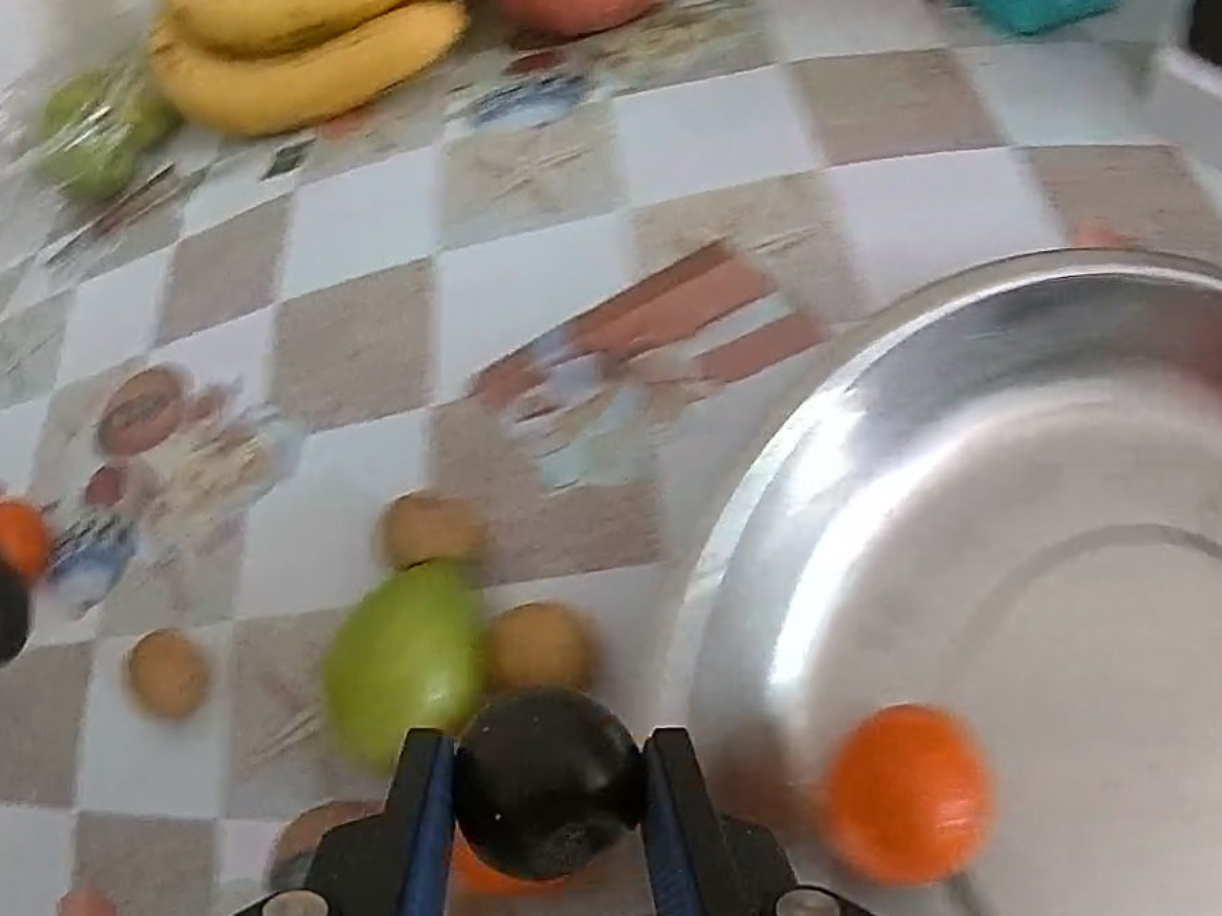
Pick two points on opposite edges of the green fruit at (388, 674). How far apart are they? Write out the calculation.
Physical size ≈ 4.3 cm
Edges: (327, 713), (480, 618)
Size in the image = √((480 − 327)² + (713 − 618)²) = 180 px
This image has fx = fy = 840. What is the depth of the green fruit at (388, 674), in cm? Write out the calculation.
Distance from the camera = focal length × physical size / size in the image = 840 × 4.3 / 180 = 20.1 cm
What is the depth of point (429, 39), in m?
0.311
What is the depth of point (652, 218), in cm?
25.4
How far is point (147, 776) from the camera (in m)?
0.239
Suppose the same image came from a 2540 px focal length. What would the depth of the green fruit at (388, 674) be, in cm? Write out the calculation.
Distance from the camera = focal length × physical size / size in the image = 2540 × 4.3 / 180 = 60.7 cm
